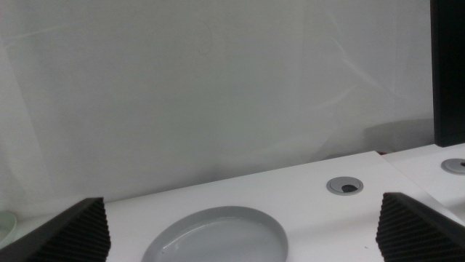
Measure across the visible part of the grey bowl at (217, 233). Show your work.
Actual size ~ 17.6 cm
Edges: (160, 233), (285, 233)
Size in pixels = 285 - 160 = 125 px
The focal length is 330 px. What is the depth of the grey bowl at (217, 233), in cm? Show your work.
Depth = focal length * actual size / size in pixels = 330 * 17.6 / 125 = 46.5 cm
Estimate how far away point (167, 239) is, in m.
0.466
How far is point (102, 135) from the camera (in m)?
0.581
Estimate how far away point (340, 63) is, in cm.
61.4
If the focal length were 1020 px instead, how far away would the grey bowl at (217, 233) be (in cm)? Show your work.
Depth = focal length * actual size / size in pixels = 1020 * 17.6 / 125 = 143.6 cm
